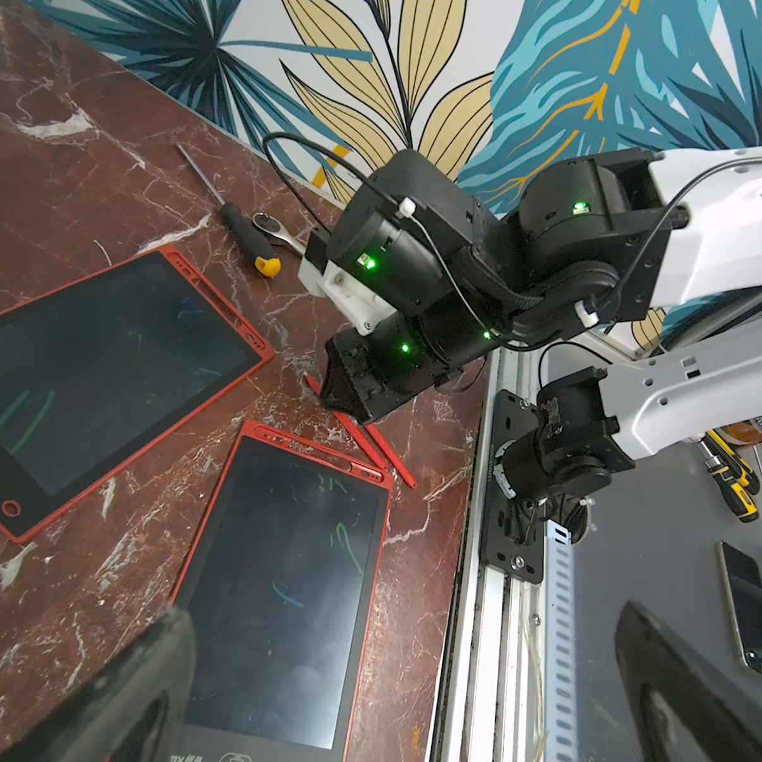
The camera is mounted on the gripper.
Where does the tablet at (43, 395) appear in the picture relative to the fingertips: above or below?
above

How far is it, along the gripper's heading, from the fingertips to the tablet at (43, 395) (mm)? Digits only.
207

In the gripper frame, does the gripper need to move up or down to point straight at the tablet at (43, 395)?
down

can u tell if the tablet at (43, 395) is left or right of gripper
left

